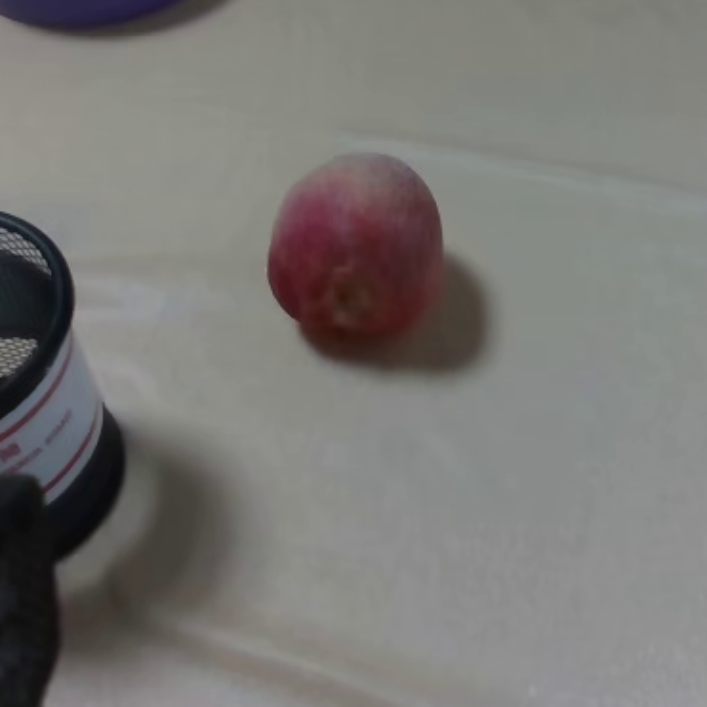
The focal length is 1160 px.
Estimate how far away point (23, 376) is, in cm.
34.5
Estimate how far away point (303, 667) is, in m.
0.38
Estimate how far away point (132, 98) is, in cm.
55.9
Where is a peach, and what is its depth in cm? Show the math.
Location: (355, 250)
Edge pixels: (355, 155), (355, 334)
Span in pixels = 334 - 155 = 179 px
Physical span ≈ 6.9 cm
Depth = focal length * physical span / span in pixels = 1160 * 6.9 / 179 = 44.7 cm
